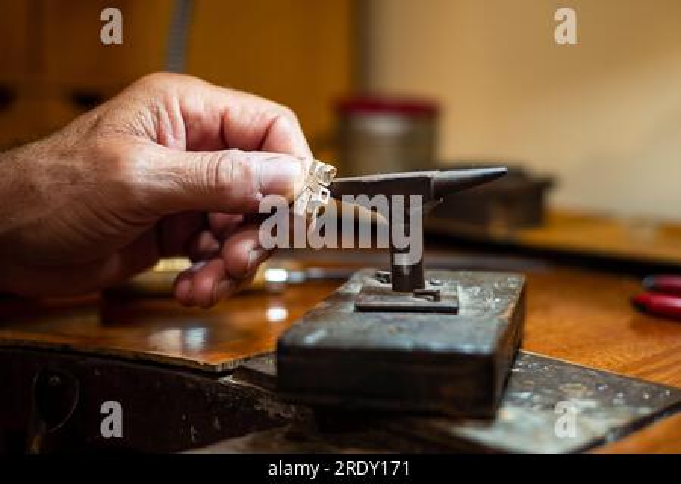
Q1. How broad is the metal tool on bench @ (407, 322)? Use inches.
A1. ~4.5 in

Q2. Give the depth of the metal tool on bench @ (407, 322) relative to the camera. Use inches.
A2. ~22.1 in

